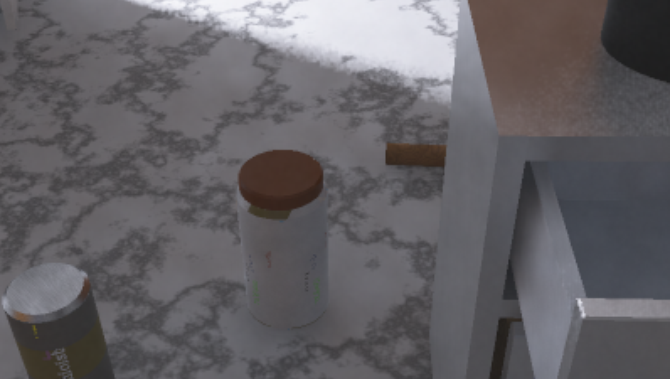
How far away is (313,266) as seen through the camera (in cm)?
70.9

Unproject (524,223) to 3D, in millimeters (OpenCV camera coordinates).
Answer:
(100, 18, 446)

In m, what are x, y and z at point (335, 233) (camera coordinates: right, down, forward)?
(0.000, 0.046, 0.859)

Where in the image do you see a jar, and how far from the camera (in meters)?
[283, 238], 0.677 meters

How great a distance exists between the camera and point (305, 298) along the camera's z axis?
72.4cm

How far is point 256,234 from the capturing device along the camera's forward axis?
68.2 centimetres

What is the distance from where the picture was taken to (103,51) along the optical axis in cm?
120.0

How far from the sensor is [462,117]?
53.4 centimetres

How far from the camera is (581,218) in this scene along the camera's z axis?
510 millimetres

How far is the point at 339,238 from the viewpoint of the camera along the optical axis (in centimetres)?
85.2

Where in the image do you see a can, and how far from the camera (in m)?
(61, 341), 0.607 m

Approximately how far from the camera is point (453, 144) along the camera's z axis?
57.7 cm
